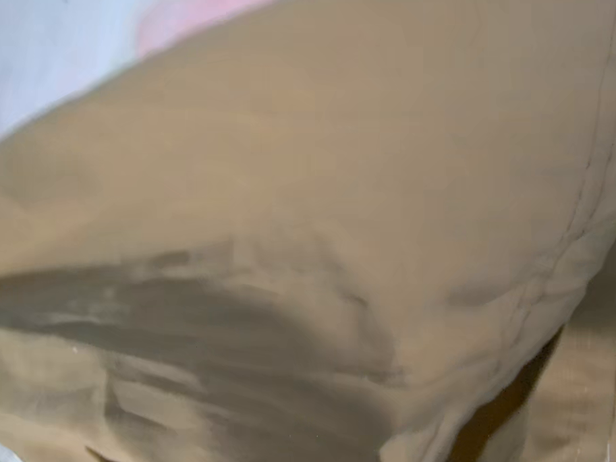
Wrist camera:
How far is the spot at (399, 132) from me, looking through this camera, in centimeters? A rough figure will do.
around 25 cm

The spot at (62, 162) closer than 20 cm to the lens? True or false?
false

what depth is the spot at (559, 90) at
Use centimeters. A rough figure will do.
around 21 cm

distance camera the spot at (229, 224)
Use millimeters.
around 288 mm

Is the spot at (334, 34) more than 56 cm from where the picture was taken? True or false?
false

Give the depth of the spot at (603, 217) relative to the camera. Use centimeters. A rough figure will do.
around 19 cm

